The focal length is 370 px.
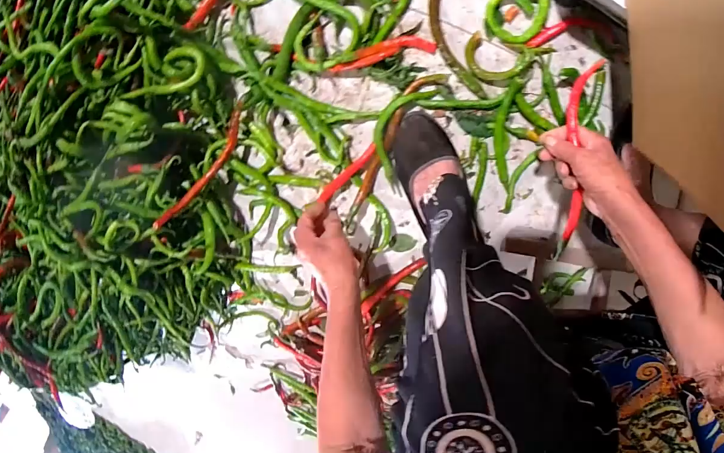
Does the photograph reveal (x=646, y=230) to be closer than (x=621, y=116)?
Yes

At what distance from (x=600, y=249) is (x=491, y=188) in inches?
9.29

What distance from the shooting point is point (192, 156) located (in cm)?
54.7

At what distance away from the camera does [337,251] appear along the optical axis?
1.552ft

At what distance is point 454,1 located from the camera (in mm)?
392

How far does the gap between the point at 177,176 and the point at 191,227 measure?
0.317 feet

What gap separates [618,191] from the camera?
0.29 meters

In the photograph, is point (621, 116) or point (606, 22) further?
point (621, 116)

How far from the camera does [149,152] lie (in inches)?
18.19

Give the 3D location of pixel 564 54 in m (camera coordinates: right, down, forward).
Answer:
(0.258, -0.234, 0.400)

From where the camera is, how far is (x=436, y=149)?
1.562 ft

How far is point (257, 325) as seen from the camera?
0.78m

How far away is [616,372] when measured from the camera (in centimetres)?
22.4

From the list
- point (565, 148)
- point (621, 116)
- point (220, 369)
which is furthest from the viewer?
point (220, 369)

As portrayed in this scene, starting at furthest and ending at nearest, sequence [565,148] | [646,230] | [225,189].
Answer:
[225,189] > [565,148] > [646,230]

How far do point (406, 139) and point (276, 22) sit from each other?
246 millimetres

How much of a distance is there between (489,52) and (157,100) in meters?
0.47

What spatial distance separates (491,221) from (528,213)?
6.2 centimetres

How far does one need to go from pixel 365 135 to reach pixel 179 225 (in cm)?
35.1

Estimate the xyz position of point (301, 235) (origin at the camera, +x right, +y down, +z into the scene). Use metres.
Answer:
(-0.082, 0.012, 0.498)

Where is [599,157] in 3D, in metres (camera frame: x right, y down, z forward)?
(0.238, -0.072, 0.316)

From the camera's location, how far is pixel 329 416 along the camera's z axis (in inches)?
15.31

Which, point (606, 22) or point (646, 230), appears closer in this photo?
point (646, 230)
